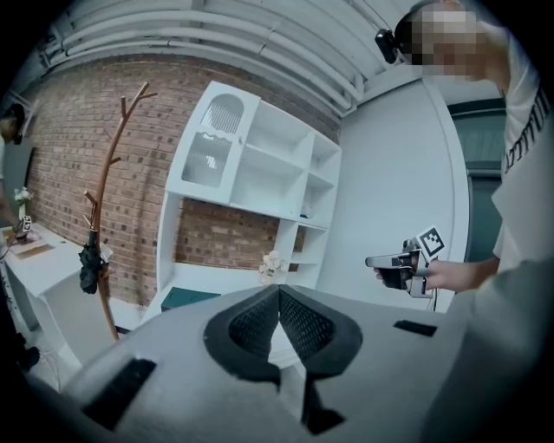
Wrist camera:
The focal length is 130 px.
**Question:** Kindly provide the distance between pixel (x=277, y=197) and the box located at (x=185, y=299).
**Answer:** 83.3 cm.

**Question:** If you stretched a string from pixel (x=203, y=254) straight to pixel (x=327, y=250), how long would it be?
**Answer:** 113.2 cm.

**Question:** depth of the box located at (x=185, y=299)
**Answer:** 44.6 cm.

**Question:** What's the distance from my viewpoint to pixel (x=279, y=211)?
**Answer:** 96.7 cm.

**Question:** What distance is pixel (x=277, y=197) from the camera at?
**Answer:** 96.3 cm.

